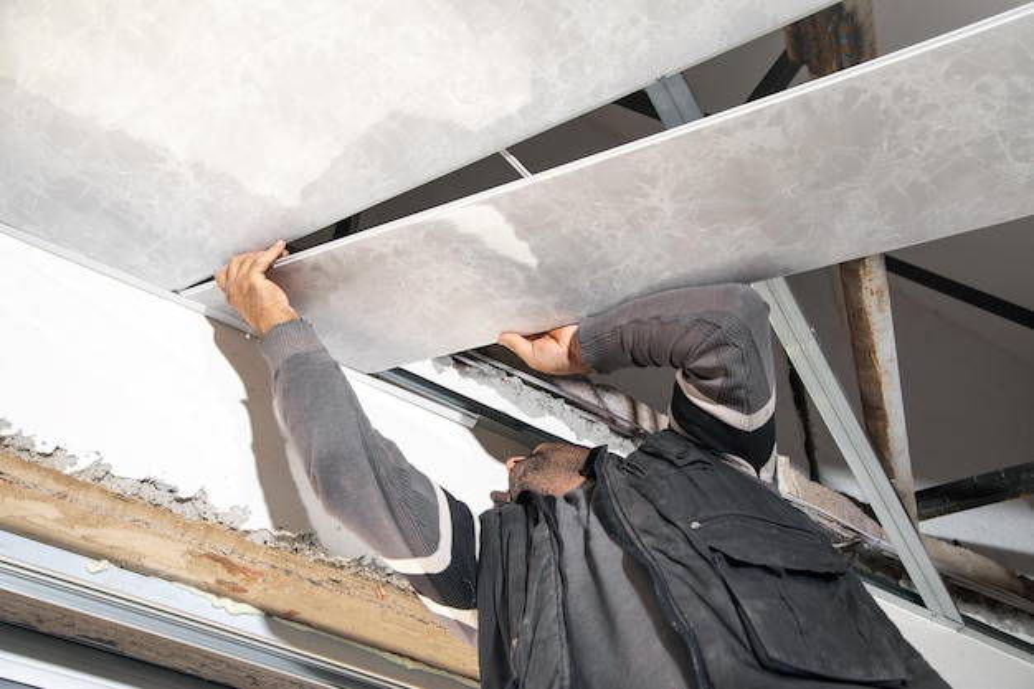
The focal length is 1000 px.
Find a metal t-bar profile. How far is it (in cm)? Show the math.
Location: (854, 446)
Edges: (765, 281), (953, 622)
Size in pixels = √((953 - 765)² + (622 - 281)²) = 389 px
True size ≈ 65.0 cm
Depth = focal length · true size / size in pixels = 1000 · 65.0 / 389 = 167.1 cm
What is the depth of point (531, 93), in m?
1.190
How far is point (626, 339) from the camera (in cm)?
143.4
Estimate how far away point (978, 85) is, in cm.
110.8
